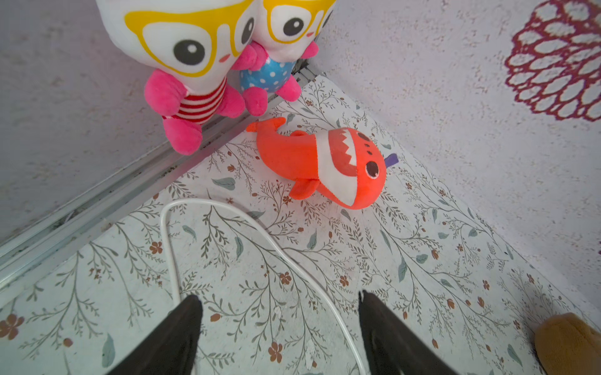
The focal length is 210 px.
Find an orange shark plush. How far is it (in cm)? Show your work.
Position in the image: (335, 163)
Opposite edges: (259, 152), (385, 174)
Span in pixels = √((385 - 259)² + (174 - 152)²) = 128 px
Real span ≈ 18.0 cm
Distance from the camera = focal length · real span / span in pixels = 210 · 18.0 / 128 = 29.5 cm
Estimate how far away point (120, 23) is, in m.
0.14
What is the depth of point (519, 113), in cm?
34.2
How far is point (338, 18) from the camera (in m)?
0.41
